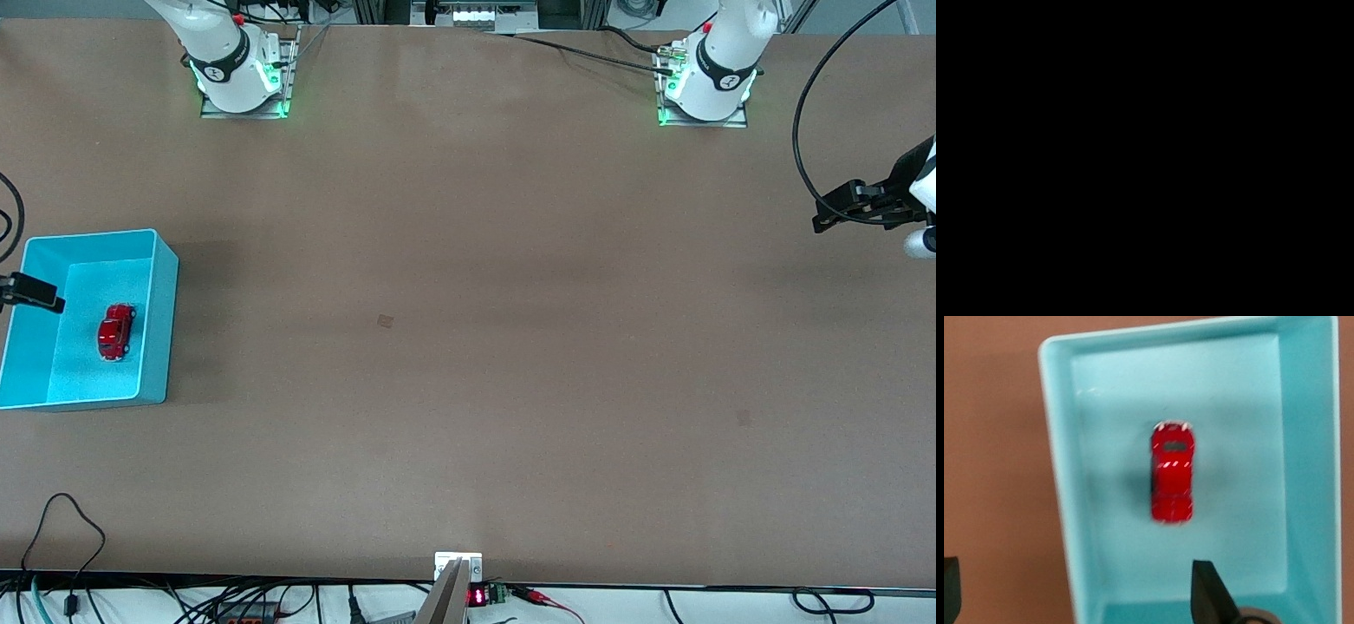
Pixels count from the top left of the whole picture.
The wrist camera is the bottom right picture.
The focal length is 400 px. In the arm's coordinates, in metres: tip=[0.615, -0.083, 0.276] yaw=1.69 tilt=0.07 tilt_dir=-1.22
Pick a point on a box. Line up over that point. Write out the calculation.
Box: at (1061, 484)
Going straight down, the gripper lands at: (1110, 447)
Gap right in the picture ≈ -0.039 m
Gap up in the picture ≈ -0.015 m
Picture right, in the arm's axes = (cos(yaw), sin(yaw)) = (cos(1.69), sin(1.69)) = (-0.119, 0.993)
Picture up, in the arm's axes = (-sin(yaw), cos(yaw)) = (-0.993, -0.119)
Move = gap right × picture right + gap up × picture up = -0.039 × (-0.119, 0.993) + (-0.015) × (-0.993, -0.119) = (0.020, -0.037) m
New position = tip + move = (0.615, -0.083) + (0.020, -0.037) = (0.635, -0.120) m
Distance to move = √(0.020² + (-0.037)²) = 0.042 m
Lined up to begin with (within 0.02 m)? 0.042 ≥ 0.02, so no
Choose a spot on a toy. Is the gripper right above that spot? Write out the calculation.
Toy: at (1172, 471)
Going straight down, the gripper lands at: (1110, 447)
Gap right in the picture ≈ 0.064 m
Gap up in the picture ≈ -0.019 m
Picture right, in the arm's axes = (cos(yaw), sin(yaw)) = (cos(1.69), sin(1.69)) = (-0.119, 0.993)
Picture up, in the arm's axes = (-sin(yaw), cos(yaw)) = (-0.993, -0.119)
Move = gap right × picture right + gap up × picture up = 0.064 × (-0.119, 0.993) + (-0.019) × (-0.993, -0.119) = (0.011, 0.066) m
New position = tip + move = (0.615, -0.083) + (0.011, 0.066) = (0.626, -0.017) m
Distance to move = √(0.011² + 0.066²) = 0.067 m
Lined up (within 0.02 m)? 0.067 ≥ 0.02, so no
